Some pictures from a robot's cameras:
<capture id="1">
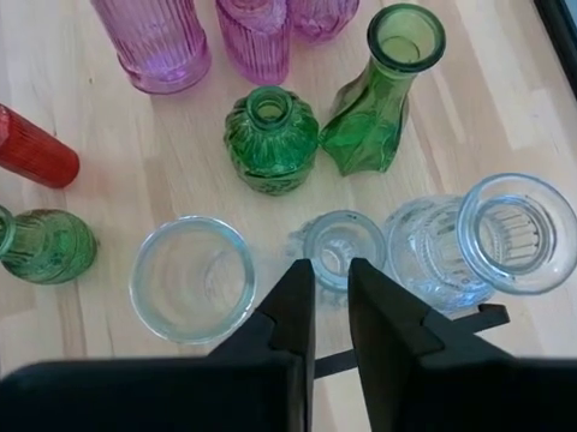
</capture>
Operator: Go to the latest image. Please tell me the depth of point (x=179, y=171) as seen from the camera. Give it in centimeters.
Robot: 44.8 cm
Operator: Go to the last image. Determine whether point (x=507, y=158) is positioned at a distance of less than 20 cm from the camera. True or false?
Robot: False
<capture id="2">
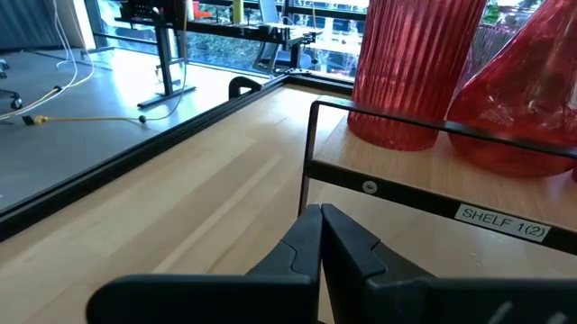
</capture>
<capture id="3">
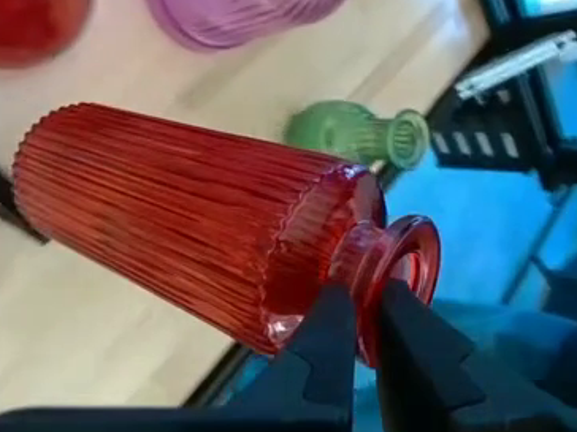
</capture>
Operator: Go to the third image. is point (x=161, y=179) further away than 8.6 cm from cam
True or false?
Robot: True
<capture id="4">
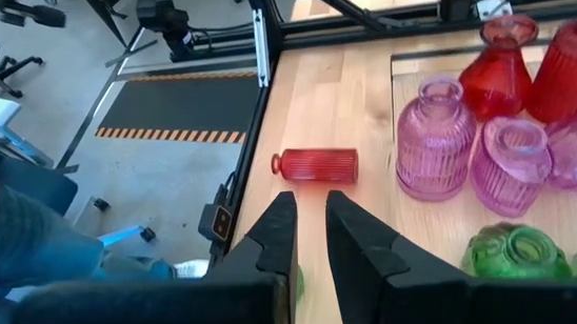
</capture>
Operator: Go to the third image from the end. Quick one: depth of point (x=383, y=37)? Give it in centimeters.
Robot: 15.4 cm
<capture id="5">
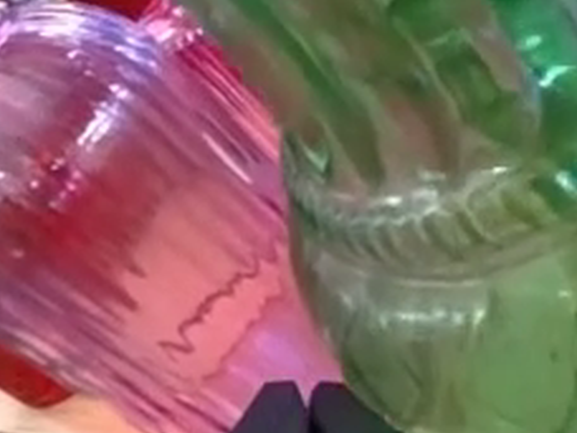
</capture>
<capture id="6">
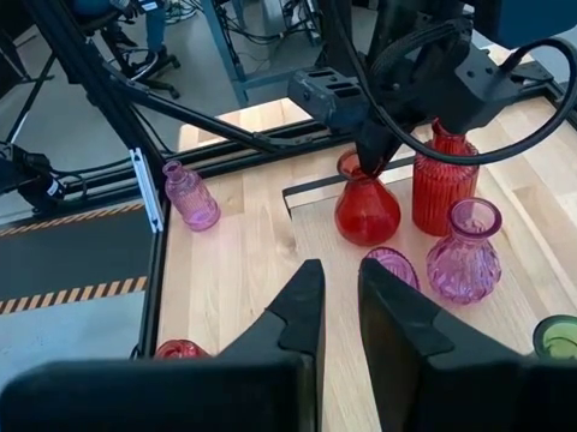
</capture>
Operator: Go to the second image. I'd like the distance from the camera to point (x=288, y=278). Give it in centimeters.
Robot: 3.5 cm
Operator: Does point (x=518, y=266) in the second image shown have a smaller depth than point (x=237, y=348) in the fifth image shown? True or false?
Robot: False
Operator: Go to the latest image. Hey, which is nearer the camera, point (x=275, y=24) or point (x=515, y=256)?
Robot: Point (x=515, y=256)
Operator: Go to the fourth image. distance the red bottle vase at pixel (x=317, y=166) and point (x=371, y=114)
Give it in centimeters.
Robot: 16.2 cm
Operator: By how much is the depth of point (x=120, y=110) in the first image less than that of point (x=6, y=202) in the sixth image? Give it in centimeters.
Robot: 175.6 cm
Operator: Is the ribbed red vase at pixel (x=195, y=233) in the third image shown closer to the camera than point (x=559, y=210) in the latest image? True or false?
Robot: True
